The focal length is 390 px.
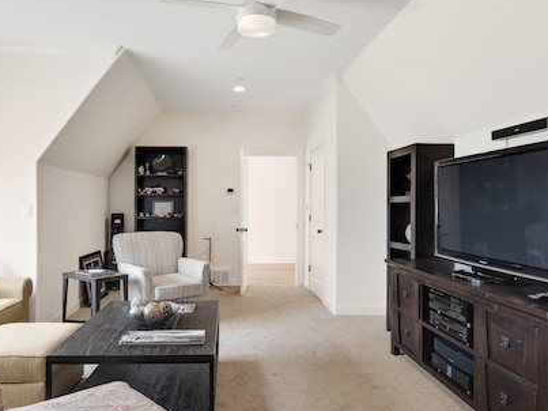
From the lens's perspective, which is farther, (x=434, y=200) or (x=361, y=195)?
(x=361, y=195)

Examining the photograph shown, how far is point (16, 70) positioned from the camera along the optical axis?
340 centimetres

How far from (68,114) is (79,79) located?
34 cm

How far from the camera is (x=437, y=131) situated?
3585 mm

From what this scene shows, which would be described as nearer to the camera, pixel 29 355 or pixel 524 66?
pixel 29 355

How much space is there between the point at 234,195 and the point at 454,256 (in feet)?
11.5

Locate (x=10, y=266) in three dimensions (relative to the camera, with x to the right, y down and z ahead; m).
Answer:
(-2.38, 0.55, 3.36)

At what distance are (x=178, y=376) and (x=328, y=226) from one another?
105 inches

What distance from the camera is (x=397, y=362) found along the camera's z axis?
9.97ft

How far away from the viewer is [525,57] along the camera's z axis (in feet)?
7.68

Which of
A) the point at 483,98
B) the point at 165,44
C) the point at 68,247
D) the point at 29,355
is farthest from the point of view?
the point at 68,247

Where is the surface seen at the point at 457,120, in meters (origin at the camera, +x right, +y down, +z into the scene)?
(1.43, -0.66, 3.25)

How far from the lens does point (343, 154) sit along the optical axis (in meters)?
4.31

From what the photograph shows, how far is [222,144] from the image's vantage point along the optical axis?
5.73m

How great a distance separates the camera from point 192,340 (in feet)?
6.63

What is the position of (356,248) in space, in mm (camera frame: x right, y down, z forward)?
(875, 467, 4311)

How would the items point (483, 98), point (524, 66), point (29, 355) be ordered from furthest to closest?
1. point (483, 98)
2. point (524, 66)
3. point (29, 355)

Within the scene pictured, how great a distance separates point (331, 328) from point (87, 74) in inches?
129

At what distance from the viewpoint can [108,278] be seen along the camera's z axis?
3.44 meters

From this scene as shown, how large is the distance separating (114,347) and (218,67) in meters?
2.93

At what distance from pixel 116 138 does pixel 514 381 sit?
14.6ft

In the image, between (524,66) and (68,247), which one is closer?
(524,66)

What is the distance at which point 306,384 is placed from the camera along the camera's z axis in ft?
8.52
